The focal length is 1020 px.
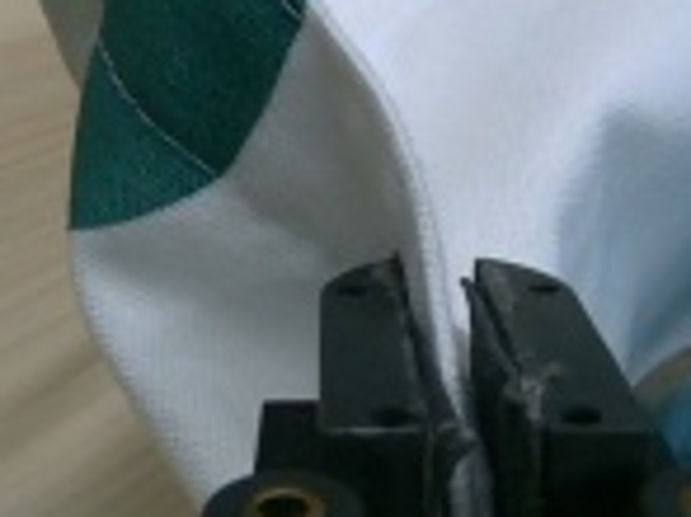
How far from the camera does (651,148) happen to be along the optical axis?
18.5 centimetres

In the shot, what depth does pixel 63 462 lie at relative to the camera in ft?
0.972

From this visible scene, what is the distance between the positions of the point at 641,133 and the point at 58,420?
0.646 feet

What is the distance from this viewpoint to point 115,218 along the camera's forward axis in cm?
15.7

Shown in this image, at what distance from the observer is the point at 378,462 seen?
0.078m

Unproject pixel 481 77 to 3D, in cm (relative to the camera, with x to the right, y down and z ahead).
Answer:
(2.5, -3.3, 18.8)

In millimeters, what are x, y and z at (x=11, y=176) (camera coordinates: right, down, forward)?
(-117, -29, 359)

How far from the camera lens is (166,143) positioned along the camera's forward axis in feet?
0.502

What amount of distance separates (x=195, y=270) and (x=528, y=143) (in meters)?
0.062

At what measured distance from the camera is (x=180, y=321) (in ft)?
0.500

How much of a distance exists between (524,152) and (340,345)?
0.092 m

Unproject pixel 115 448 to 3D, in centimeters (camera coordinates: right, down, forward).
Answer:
(-6.8, 5.7, 30.4)

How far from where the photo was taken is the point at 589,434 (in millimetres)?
75

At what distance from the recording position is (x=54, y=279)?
1.104 ft

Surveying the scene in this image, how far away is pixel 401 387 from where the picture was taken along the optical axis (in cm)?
8.4

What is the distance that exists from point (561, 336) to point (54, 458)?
23.6 cm

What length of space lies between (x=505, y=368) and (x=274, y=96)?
6.0cm

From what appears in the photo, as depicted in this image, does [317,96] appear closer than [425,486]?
No

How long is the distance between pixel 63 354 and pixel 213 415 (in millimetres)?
187
